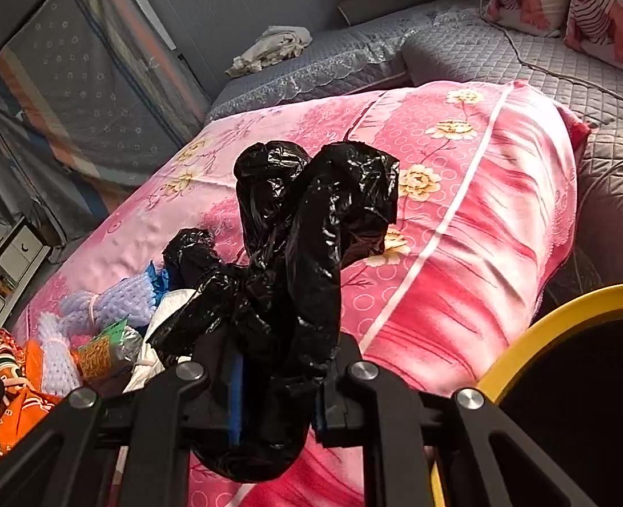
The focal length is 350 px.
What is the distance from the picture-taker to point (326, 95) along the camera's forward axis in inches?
54.08

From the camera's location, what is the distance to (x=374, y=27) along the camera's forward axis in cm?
150.8

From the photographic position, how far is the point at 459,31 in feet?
3.226

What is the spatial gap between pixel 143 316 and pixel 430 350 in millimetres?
246

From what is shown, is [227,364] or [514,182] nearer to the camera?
[227,364]

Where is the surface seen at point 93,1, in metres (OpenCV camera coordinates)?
(-1.228, -1.420, 1.324)

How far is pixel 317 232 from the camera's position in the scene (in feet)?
0.281

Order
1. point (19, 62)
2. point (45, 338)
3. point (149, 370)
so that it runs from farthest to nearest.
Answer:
point (19, 62) → point (45, 338) → point (149, 370)

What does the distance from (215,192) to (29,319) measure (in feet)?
1.494

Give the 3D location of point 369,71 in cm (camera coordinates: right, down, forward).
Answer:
(25.4, -73.5, 128.6)

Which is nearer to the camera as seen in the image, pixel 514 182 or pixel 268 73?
pixel 514 182

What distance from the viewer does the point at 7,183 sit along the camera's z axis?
82.89 inches

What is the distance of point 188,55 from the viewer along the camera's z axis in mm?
2044

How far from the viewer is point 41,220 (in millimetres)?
2360

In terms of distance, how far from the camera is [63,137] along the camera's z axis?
1.889 m

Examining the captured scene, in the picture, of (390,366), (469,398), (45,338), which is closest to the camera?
(469,398)

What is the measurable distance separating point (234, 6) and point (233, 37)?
0.226 meters

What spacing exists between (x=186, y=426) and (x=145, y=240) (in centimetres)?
50.1

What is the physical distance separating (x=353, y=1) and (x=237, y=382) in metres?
2.212

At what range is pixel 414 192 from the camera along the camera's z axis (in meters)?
0.298

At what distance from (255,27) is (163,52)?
654 mm

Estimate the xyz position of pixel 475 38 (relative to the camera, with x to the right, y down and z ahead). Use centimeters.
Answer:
(55.5, -67.0, 89.0)

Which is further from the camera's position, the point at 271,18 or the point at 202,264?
the point at 271,18
